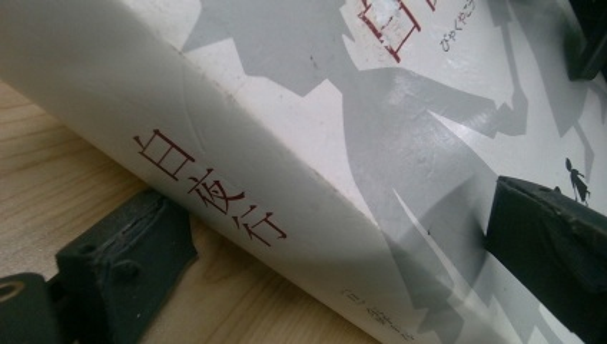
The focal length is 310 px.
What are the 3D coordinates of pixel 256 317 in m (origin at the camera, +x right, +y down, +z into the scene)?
(-0.014, 0.046, 0.097)

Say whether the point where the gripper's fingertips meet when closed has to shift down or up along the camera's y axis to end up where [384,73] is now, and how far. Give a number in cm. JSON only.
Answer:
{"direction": "up", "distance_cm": 3.2}

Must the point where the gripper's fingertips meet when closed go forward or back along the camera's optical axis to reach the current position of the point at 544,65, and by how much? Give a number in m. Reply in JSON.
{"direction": "forward", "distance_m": 0.035}

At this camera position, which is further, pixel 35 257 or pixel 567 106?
pixel 567 106

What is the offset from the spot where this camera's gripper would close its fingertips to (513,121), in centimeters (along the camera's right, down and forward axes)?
(6.7, -2.5, 0.0)

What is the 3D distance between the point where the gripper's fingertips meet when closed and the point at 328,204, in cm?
4.6

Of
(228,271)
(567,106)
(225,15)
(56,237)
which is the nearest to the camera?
(225,15)

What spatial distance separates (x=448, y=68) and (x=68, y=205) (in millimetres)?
117

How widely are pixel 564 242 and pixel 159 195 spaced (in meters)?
0.090

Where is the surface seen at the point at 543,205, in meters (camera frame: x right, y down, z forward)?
(0.055, 0.008, 0.070)

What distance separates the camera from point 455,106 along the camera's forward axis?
94mm

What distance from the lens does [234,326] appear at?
0.301 ft

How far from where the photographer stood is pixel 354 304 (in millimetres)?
85

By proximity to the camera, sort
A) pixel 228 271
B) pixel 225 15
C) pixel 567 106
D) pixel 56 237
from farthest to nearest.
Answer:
pixel 567 106 > pixel 228 271 > pixel 56 237 > pixel 225 15

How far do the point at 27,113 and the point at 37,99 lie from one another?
36 mm

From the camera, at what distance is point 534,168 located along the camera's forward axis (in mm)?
115

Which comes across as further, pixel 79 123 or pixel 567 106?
pixel 567 106

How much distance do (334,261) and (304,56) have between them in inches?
1.86

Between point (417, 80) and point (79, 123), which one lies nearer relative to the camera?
point (79, 123)

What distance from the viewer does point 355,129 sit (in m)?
0.070

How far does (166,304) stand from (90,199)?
37 mm

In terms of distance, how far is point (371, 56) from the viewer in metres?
0.079

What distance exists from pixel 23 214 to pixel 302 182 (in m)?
0.072

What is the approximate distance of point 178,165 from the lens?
0.064m

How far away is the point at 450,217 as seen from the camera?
0.270 feet

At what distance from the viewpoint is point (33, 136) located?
8.8cm

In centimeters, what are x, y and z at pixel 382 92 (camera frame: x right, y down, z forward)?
(2.0, -2.0, 7.8)
